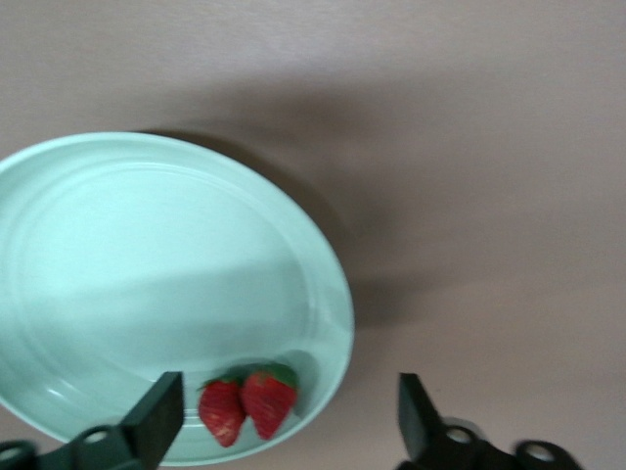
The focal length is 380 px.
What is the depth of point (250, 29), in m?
0.161
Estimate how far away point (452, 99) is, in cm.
17.5
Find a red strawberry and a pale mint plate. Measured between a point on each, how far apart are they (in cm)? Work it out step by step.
Red strawberry: at (270, 391), depth ≈ 20.3 cm
Pale mint plate: at (155, 257), depth ≈ 19.5 cm
Difference across the image ≈ 9.3 cm
Depth difference = 20.3 - 19.5 = 0.8 cm
Straight-line distance = √(difference across the image² + depth difference²) = √(9.3² + 0.8²) = 9.3 cm
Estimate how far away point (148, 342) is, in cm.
21.5
